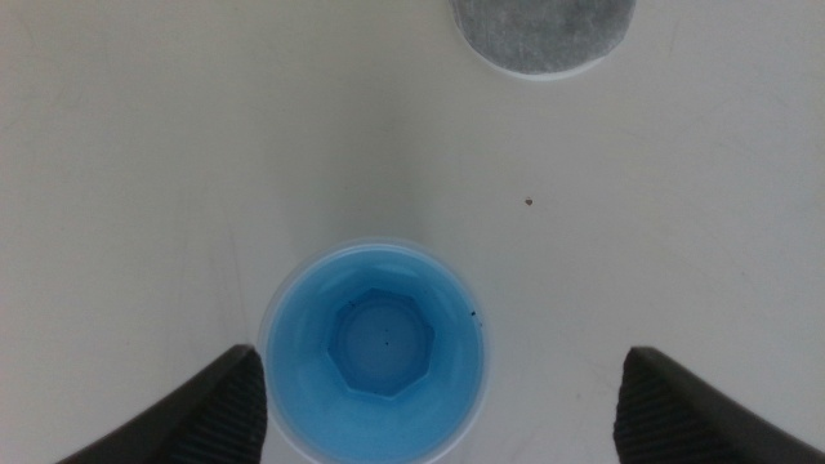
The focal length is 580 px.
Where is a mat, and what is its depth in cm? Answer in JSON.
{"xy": [543, 31], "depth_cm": 26.3}
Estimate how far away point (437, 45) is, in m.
0.268
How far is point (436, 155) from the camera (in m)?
0.260
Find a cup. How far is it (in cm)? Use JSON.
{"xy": [375, 348], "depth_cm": 24.5}
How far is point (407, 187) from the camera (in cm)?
25.8
